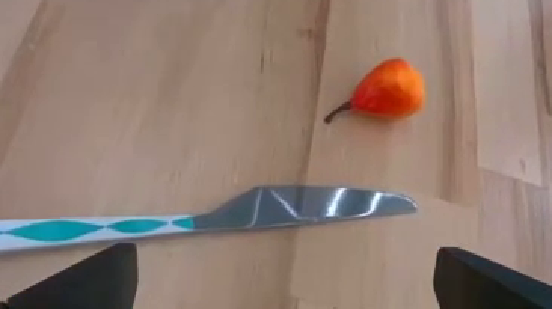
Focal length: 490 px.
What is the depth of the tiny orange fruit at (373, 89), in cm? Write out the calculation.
Physical size ~ 2.4 cm
Endpoints: (372, 68), (375, 117)
Size in the image = sqrt((375 - 372)**2 + (117 - 68)**2) = 49 px
Depth = focal length * physical size / size in the image = 490 * 2.4 / 49 = 24.0 cm
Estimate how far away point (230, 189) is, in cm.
21.5
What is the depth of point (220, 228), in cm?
20.5
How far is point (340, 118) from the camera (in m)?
0.246
